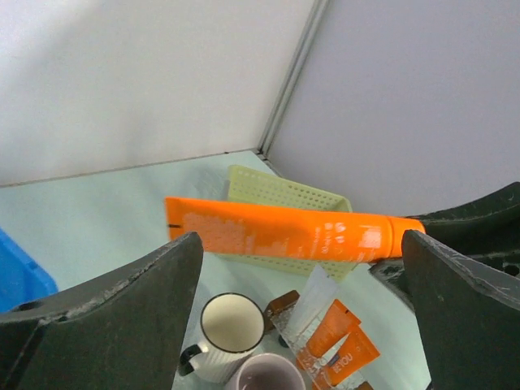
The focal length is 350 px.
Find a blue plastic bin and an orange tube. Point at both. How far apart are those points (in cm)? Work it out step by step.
Blue plastic bin: at (4, 280), depth ≈ 45.2 cm
Orange tube: at (238, 227), depth ≈ 18.9 cm
Difference in the image plane ≈ 36.8 cm
Depth difference = 45.2 - 18.9 = 26.3 cm
Straight-line distance = sqrt(difference in the image plane^2 + depth difference^2) = sqrt(36.8^2 + 26.3^2) = 45.2 cm
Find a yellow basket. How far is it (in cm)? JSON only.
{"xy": [257, 187], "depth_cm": 80.9}
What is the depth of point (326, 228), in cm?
19.7
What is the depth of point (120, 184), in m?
0.710
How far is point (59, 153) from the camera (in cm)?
64.7
